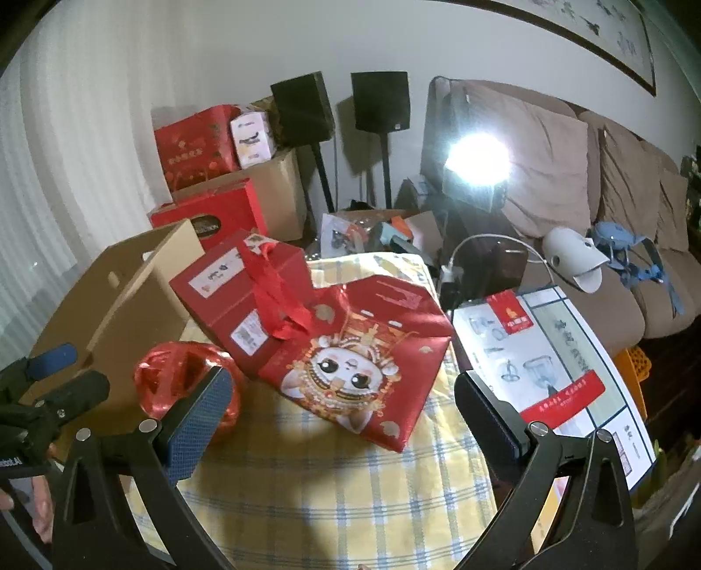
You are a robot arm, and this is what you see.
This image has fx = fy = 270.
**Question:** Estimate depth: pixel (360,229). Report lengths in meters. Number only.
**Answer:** 0.767

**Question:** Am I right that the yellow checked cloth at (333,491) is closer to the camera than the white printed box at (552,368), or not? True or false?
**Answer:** true

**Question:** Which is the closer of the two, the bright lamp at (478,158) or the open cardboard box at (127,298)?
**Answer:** open cardboard box

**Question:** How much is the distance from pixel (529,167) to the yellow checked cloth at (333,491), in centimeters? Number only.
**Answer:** 93.8

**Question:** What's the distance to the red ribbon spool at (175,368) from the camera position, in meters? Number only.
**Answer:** 0.188

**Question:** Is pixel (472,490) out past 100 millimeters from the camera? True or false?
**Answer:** true

